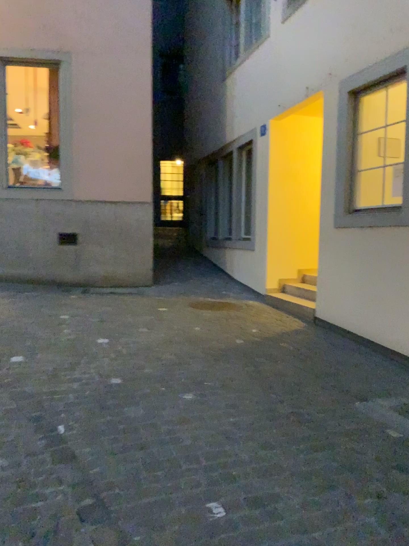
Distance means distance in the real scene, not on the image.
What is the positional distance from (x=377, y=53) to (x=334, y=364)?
285 cm

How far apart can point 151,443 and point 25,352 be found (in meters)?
1.77

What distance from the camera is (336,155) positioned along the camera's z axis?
15.5 ft

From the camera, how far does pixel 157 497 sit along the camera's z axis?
206 centimetres

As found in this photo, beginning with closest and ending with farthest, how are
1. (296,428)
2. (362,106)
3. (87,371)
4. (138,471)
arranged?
(138,471) → (296,428) → (87,371) → (362,106)

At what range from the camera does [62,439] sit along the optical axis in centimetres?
250

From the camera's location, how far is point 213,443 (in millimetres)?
2547

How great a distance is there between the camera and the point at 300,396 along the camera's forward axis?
3.22 m

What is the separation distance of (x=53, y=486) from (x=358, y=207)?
3.85 m

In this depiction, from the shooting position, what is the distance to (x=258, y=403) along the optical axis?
10.1 ft

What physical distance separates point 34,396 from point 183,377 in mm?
1077

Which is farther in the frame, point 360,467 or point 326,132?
point 326,132

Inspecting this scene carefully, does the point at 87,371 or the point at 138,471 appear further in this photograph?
the point at 87,371

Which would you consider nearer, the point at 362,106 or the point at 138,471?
the point at 138,471

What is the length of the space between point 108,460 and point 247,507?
29.6 inches

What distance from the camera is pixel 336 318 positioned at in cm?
479

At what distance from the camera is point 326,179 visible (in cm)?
484

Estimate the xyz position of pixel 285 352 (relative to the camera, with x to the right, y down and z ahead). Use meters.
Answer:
(0.75, 0.78, 4.16)

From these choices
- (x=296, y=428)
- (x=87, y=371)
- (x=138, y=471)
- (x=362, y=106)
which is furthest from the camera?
(x=362, y=106)

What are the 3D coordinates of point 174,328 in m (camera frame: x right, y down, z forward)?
(-0.30, 0.63, 4.68)

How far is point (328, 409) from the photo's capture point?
3.05 metres

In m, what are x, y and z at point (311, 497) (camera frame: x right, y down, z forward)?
(0.50, 1.06, 2.10)

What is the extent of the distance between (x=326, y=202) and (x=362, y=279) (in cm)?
94
